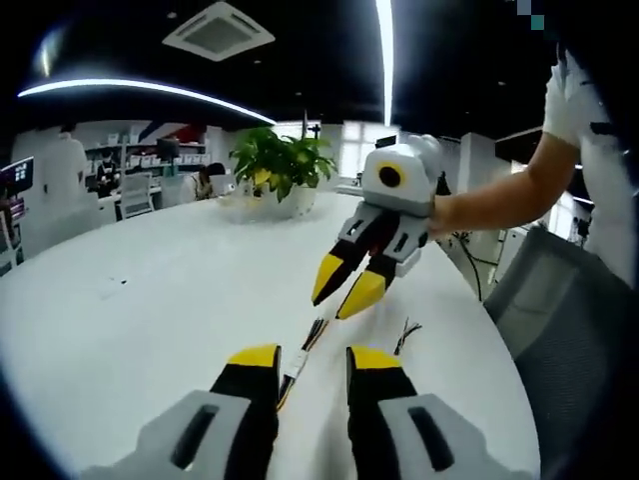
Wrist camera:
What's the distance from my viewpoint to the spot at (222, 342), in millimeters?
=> The spot at (222, 342) sits about 186 mm away.
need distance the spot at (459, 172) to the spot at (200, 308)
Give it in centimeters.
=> About 548.3 cm apart.
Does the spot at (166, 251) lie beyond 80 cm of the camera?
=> no
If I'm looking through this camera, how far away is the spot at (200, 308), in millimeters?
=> Somewhere near 231 mm.
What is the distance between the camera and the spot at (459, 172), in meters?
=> Close to 3.972 m.
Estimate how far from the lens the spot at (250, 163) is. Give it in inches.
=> The depth is 24.7 in.
